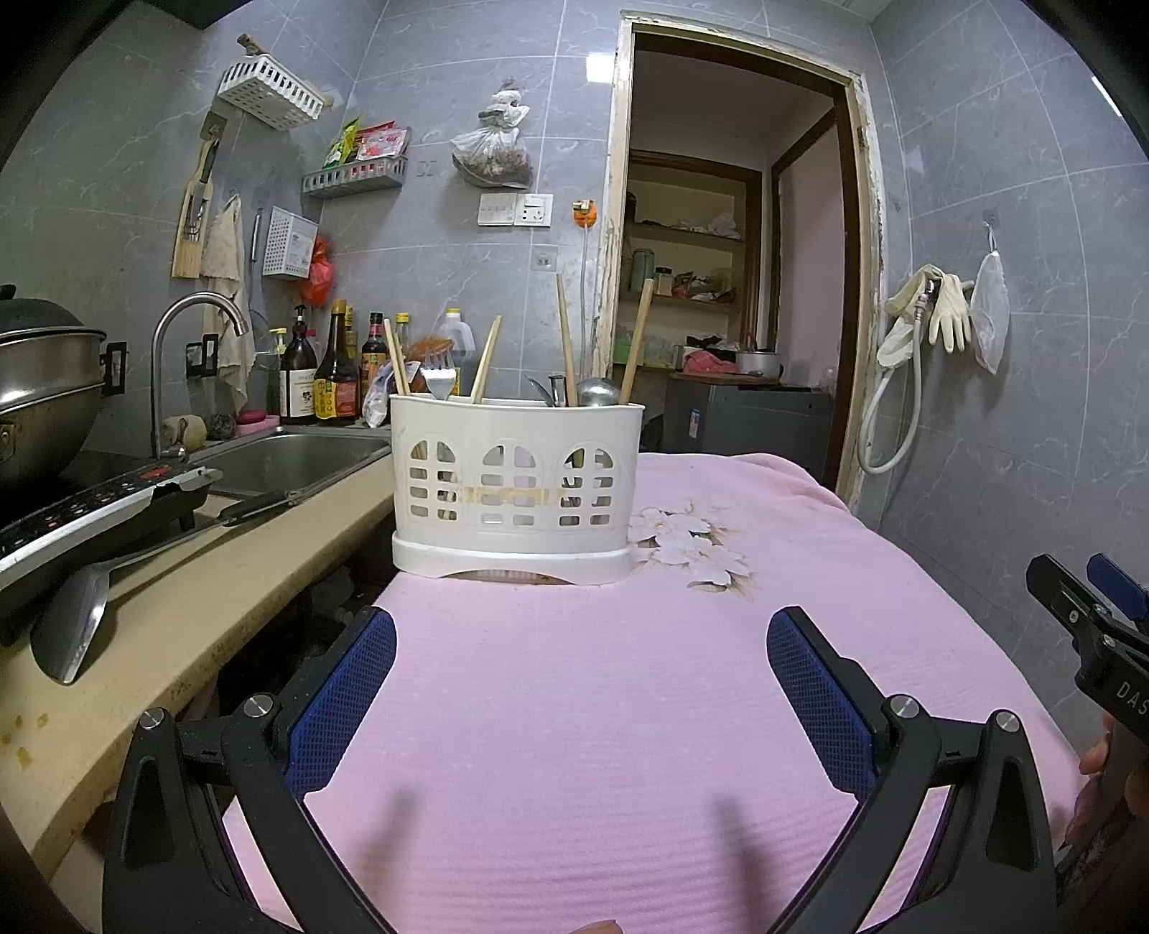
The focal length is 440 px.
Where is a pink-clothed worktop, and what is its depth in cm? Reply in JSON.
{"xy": [646, 718], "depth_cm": 18.5}
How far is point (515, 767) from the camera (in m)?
0.15
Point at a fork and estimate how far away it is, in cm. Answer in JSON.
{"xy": [440, 380], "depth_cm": 33.1}
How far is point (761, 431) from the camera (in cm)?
136.4
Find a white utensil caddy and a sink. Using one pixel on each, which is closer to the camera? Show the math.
White utensil caddy: at (515, 489), depth ≈ 29.4 cm
Sink: at (301, 460), depth ≈ 74.8 cm
Compare the depths: 29.4 < 74.8
Closer: white utensil caddy
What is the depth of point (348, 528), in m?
0.36
